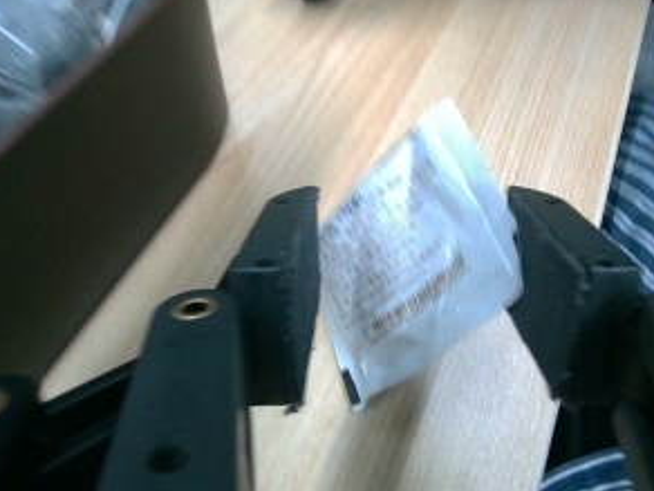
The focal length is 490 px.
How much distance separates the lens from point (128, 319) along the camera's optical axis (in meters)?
0.142

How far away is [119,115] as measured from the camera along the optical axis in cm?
11.5

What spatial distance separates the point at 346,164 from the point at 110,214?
7.5 centimetres

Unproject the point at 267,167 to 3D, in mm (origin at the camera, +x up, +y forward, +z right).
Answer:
(26, 166, -19)

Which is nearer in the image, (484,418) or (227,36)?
(484,418)

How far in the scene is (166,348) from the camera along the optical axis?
0.068 m

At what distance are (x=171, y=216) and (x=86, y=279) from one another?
0.109ft

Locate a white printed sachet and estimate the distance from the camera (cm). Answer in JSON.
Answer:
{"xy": [413, 249], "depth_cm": 11.8}

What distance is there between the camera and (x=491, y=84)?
187 millimetres

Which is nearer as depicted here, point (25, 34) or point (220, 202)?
point (25, 34)

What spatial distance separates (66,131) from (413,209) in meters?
0.072

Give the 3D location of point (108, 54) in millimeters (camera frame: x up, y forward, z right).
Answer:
(39, 104, -44)

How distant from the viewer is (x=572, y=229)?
0.084m

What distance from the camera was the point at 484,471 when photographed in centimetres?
12.5

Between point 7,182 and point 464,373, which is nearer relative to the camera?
point 7,182

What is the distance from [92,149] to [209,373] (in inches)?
2.81

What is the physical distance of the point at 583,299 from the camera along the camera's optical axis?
7.3 centimetres

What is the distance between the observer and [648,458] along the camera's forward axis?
0.064 m
